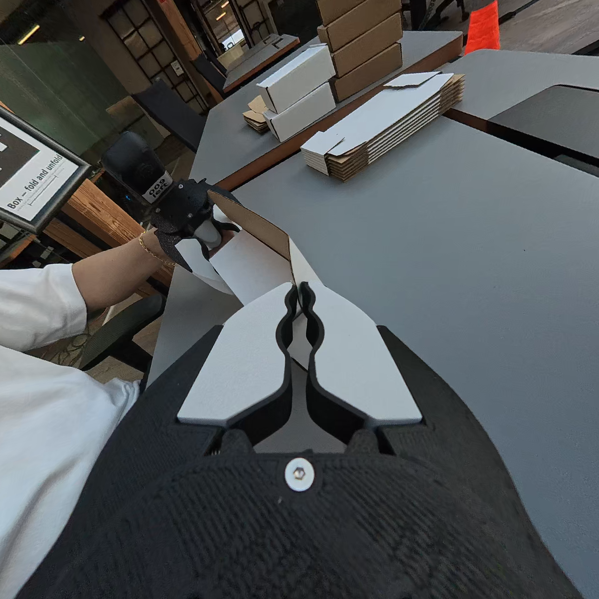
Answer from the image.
Estimate how far from the lens point (91, 431) is.
A: 161 mm
B: 234 mm
C: 495 mm
D: 341 mm
D: 341 mm

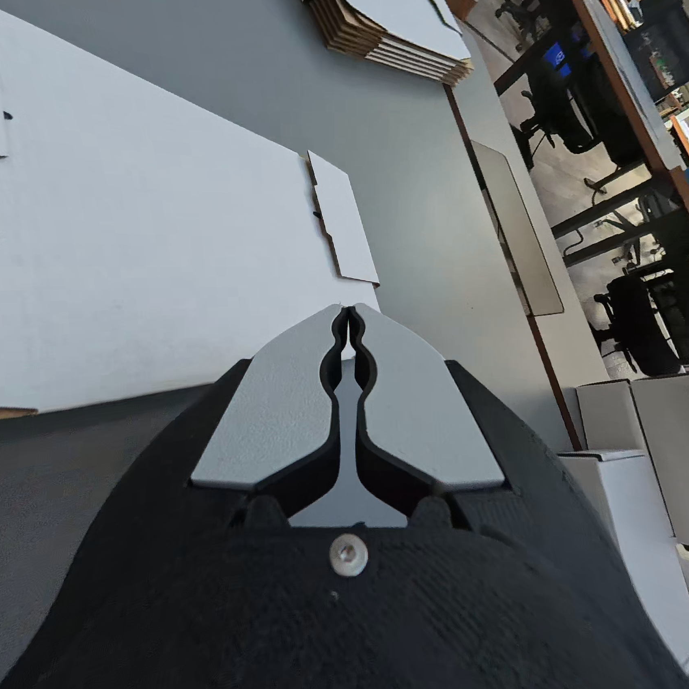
Estimate how far from the lens point (24, 263) is.
A: 267 mm
B: 63 mm
C: 130 mm
D: 549 mm
C: 130 mm

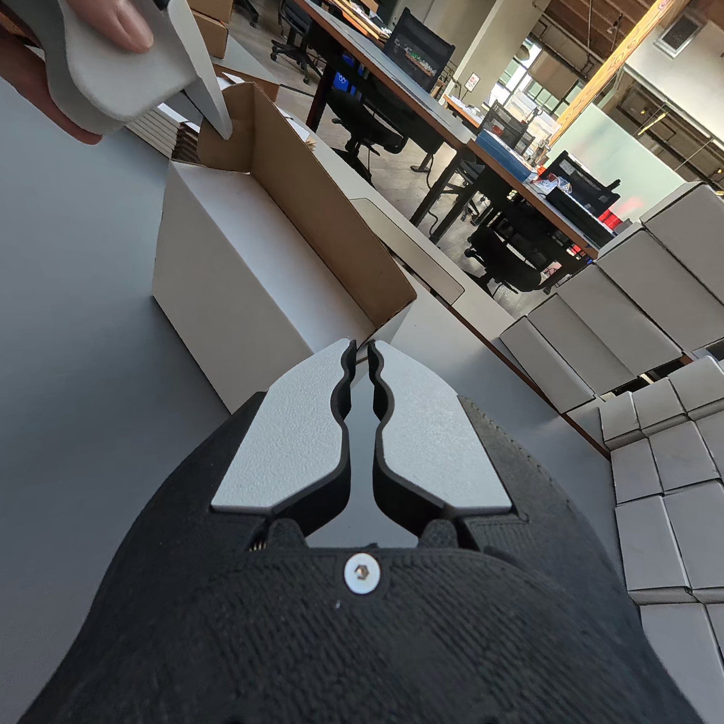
Estimate how far from the lens point (108, 17) is.
A: 106 mm
B: 72 mm
A: 106 mm

